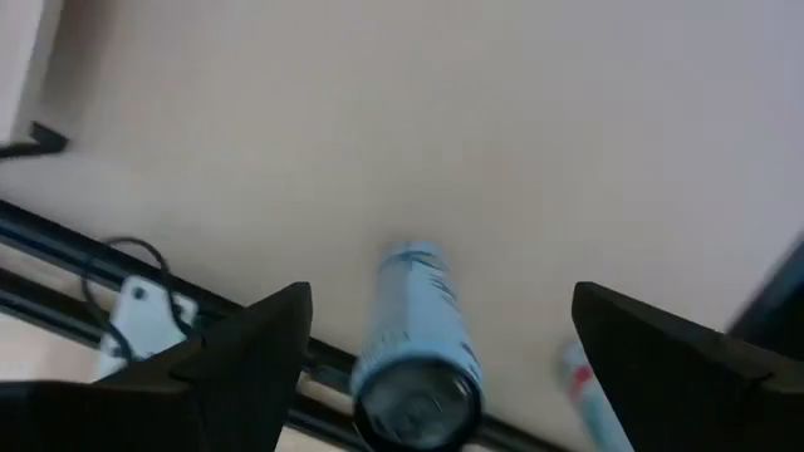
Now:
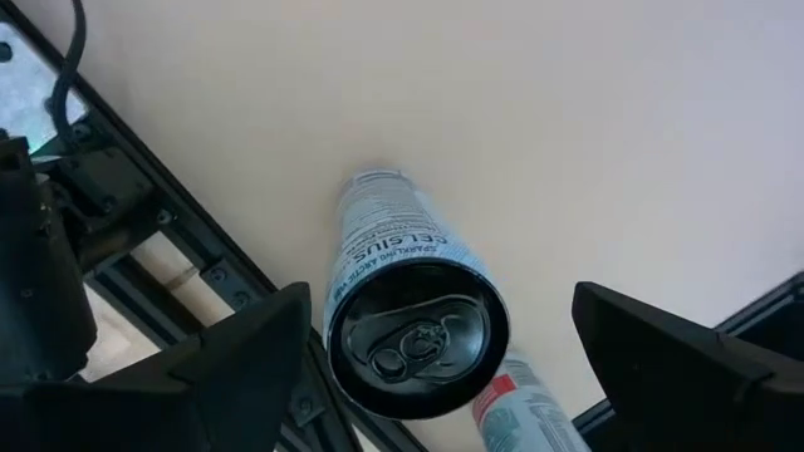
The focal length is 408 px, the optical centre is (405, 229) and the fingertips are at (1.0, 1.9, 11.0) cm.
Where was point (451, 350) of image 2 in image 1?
[444, 414]
